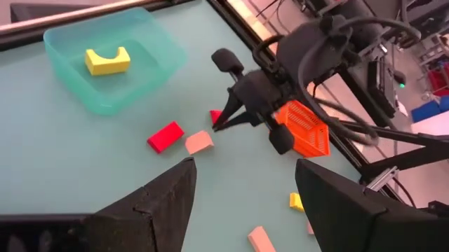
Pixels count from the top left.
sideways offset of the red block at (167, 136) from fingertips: 11 centimeters to the left.
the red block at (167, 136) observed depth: 39 centimeters.
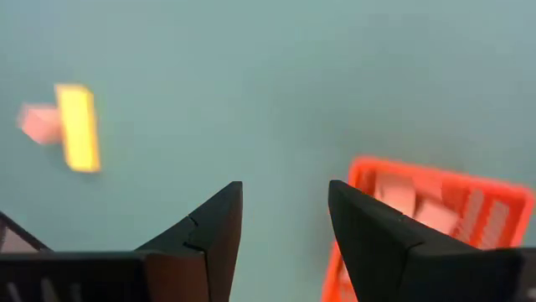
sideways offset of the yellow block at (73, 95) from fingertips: 22 centimeters to the left.
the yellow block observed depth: 29 centimeters.
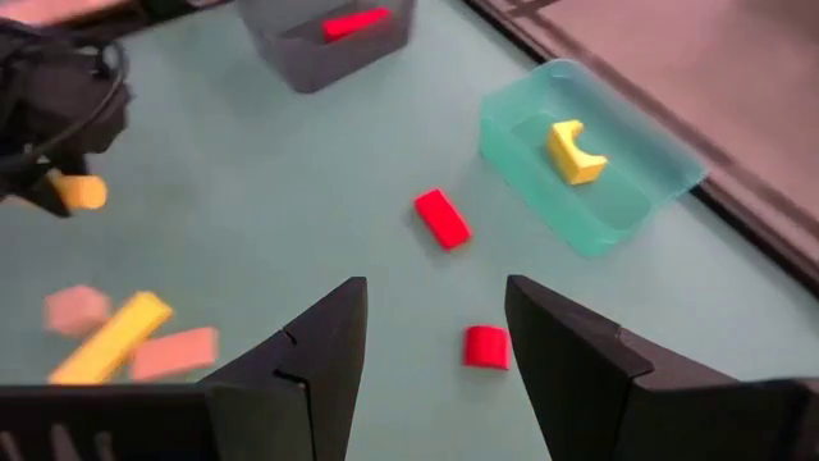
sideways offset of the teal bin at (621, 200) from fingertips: 21 centimeters to the right.
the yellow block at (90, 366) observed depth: 32 centimeters.
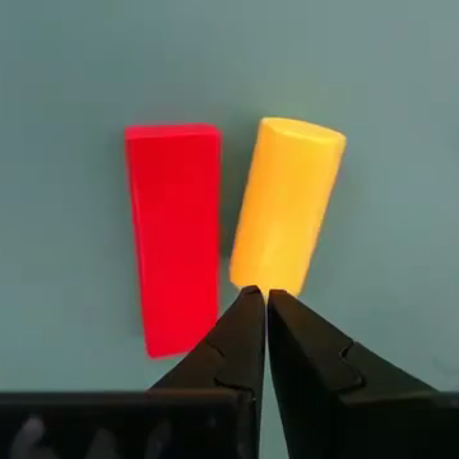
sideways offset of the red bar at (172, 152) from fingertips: 3 centimeters to the left.
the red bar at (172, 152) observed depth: 12 centimeters.
